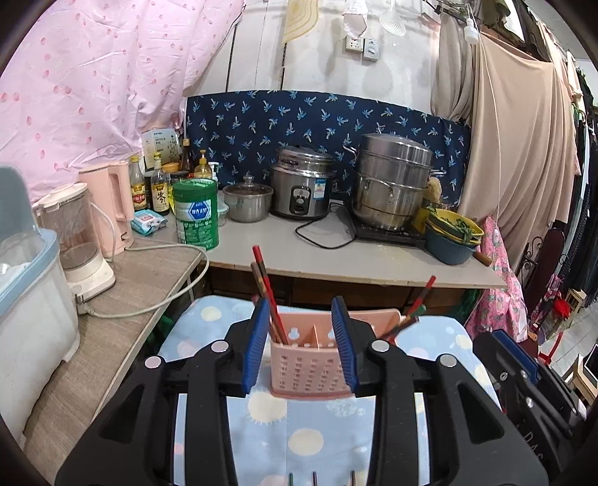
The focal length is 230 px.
the counter at <373, 257> depth from viewpoint: 0.688 meters
estimated depth of the steel steamer pot: 0.684 meters
viewer distance to point <396, 228>: 0.776 meters
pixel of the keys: not in frame
measured distance the green tin at <196, 213> to point <336, 312>: 0.533 meters
